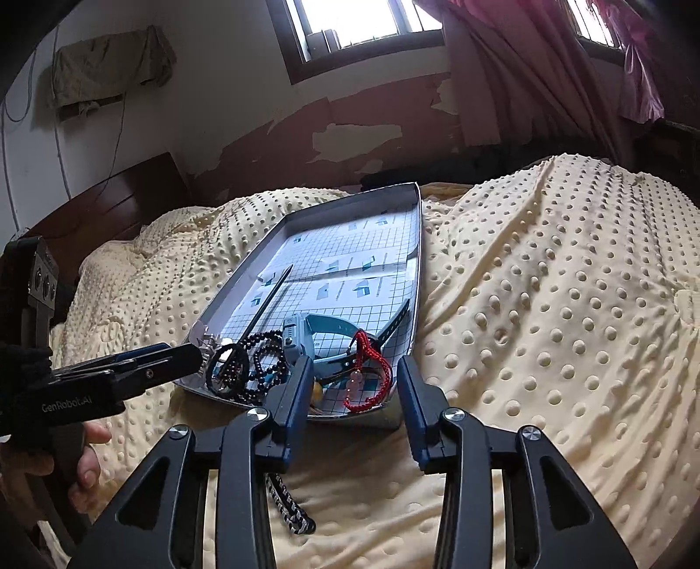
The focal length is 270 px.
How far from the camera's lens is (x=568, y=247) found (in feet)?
0.650

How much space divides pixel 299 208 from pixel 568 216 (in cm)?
45.2

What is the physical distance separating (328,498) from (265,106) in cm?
132.5

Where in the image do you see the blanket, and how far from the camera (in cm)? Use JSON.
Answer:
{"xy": [546, 306], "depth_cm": 17.9}

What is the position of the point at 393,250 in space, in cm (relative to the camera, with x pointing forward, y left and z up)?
(31.1, -4.9, 5.3)

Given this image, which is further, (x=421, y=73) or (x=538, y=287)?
(x=421, y=73)

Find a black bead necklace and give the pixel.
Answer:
(262, 345)

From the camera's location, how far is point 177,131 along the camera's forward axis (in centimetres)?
110.7

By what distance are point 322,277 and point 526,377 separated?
0.794 ft

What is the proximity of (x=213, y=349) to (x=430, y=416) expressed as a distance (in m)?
0.237

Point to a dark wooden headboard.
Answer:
(109, 205)

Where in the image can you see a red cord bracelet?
(372, 381)

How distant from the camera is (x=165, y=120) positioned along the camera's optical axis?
3.509 ft

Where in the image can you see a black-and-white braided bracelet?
(288,507)

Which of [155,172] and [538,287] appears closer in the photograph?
[538,287]

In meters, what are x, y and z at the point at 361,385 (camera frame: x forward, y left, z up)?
(0.190, -0.007, -0.066)

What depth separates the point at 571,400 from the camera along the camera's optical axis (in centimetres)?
12.0

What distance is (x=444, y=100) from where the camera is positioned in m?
0.748

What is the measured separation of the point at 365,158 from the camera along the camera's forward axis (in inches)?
39.20

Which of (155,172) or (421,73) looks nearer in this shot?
(421,73)

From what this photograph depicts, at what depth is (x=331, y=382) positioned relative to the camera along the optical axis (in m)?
0.195

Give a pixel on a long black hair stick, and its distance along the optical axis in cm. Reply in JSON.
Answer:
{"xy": [256, 317], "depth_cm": 27.5}

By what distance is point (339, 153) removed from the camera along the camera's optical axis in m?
1.014
